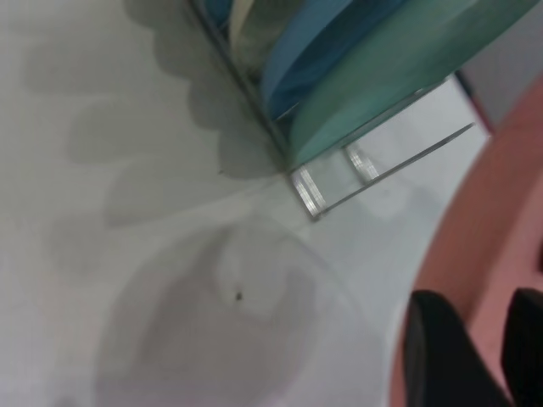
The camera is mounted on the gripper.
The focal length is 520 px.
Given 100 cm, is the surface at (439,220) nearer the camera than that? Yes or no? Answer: Yes.
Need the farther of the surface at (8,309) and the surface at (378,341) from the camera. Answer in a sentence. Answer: The surface at (378,341), it's more distant.
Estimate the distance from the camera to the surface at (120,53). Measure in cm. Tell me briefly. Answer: 29.7 cm.
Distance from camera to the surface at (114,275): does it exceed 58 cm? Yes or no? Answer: No.
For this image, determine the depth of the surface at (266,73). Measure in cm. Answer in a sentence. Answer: I'd say 29.6 cm.
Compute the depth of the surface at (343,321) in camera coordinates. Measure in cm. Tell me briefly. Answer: 33.9 cm or so.
